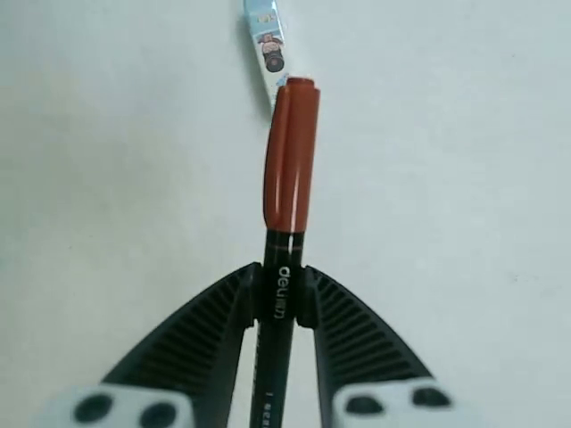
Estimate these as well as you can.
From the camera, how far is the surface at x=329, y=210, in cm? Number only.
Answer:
22.5
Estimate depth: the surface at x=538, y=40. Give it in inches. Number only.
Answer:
8.3
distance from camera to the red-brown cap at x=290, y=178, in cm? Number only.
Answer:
12.3
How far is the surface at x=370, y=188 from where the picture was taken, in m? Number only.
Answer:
0.224
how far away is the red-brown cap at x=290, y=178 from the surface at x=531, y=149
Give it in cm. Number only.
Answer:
16.8
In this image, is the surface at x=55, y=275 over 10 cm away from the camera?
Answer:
Yes.
